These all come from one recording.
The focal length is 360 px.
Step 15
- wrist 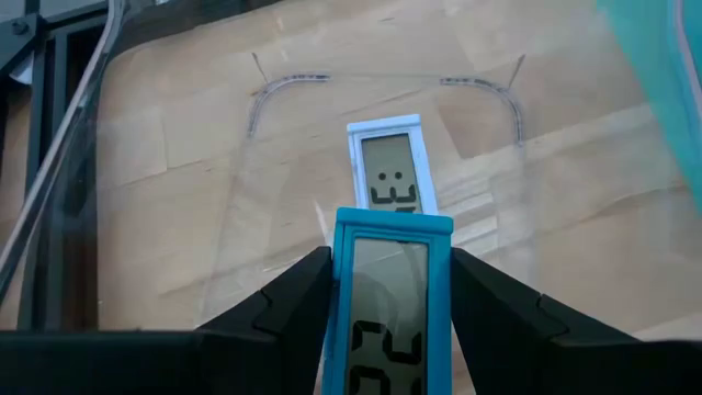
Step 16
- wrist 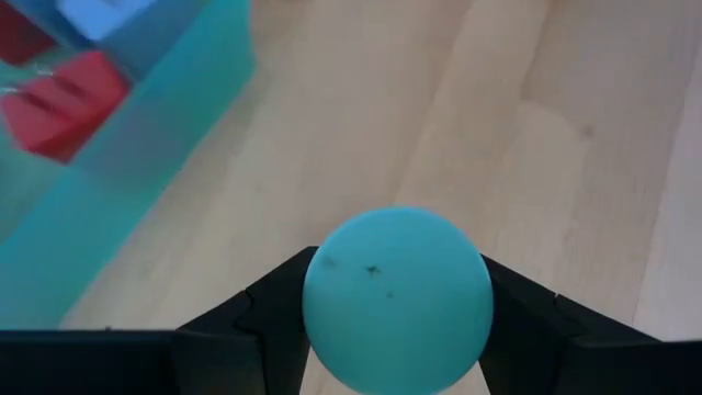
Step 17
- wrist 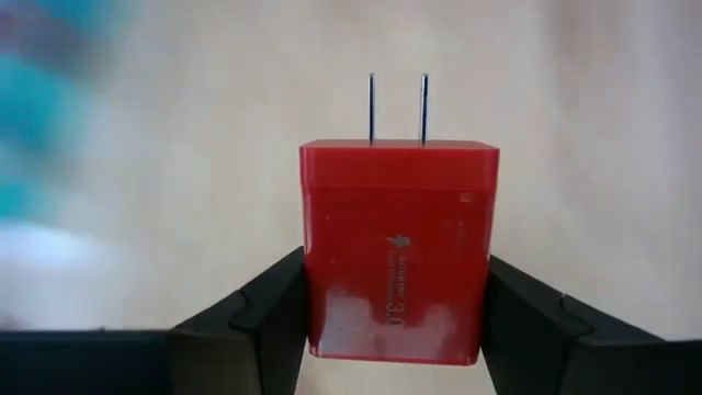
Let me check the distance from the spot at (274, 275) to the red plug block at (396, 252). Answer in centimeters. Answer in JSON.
{"result_cm": 2.9}

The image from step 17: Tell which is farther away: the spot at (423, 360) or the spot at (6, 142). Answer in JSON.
{"result": "spot at (6, 142)"}

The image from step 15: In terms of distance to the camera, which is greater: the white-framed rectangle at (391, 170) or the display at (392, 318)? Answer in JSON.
{"result": "white-framed rectangle"}

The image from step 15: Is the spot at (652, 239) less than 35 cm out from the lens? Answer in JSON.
{"result": true}

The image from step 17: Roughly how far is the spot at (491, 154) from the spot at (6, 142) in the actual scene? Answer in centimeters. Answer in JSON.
{"result_cm": 36.9}

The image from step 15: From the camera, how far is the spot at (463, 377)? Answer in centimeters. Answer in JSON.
{"result_cm": 14.2}

